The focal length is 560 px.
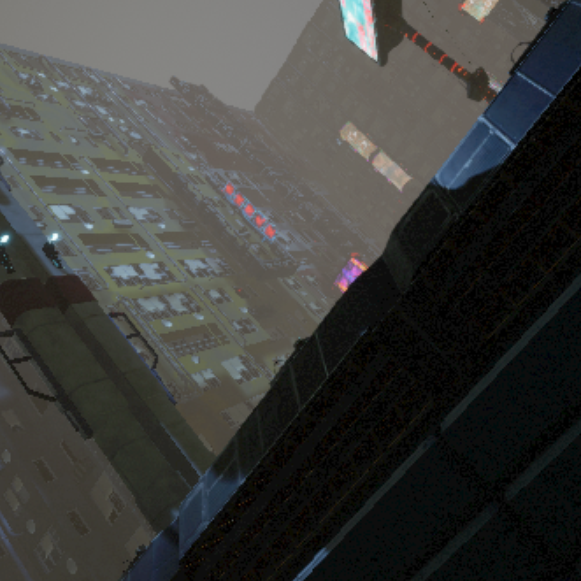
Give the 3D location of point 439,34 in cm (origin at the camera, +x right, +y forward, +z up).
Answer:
(1740, 6140, 3000)

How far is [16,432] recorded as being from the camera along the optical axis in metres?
30.0

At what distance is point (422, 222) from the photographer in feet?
22.1

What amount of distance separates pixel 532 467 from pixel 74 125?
5049cm

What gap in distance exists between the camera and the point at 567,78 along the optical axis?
17.4 feet

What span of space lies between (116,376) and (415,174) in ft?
182

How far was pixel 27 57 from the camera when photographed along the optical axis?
179 feet

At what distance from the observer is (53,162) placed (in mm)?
43529

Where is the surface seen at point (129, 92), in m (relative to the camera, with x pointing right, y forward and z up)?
(-15.96, 60.07, 20.53)

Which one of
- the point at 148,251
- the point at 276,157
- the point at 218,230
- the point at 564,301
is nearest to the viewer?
the point at 564,301

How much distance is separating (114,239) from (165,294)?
6.02 metres

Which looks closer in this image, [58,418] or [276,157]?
[58,418]

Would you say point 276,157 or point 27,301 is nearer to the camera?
point 27,301

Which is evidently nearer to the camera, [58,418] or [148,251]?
[58,418]

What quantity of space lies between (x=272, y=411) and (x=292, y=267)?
37.9m

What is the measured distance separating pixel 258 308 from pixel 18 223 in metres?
25.8

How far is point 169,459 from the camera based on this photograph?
14.9 m

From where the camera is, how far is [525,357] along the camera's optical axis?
5.40 m

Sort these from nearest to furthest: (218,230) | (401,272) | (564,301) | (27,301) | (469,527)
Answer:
(564,301), (469,527), (401,272), (27,301), (218,230)

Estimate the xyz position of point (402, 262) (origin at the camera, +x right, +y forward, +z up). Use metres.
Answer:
(1.44, 6.96, 0.37)

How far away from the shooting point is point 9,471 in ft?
96.9

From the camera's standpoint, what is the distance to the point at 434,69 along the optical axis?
212 ft

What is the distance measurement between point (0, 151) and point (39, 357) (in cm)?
3026
